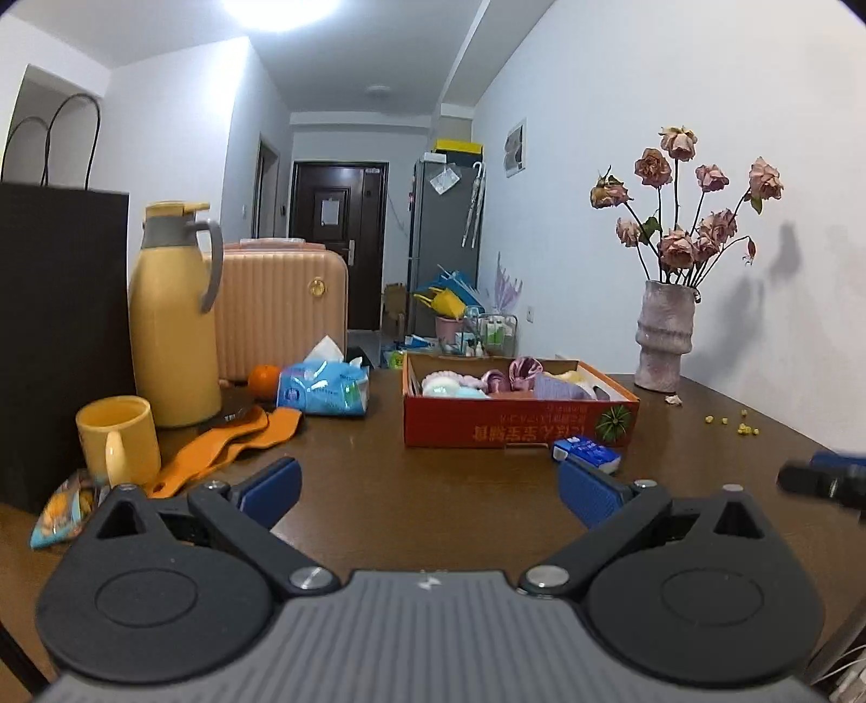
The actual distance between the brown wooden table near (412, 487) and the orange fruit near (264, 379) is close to 12 inches.
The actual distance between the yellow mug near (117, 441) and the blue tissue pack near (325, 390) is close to 12 inches.
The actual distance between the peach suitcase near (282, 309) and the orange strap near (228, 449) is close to 11 inches.
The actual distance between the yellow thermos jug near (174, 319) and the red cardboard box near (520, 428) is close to 18 inches.
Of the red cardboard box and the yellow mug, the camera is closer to the yellow mug.
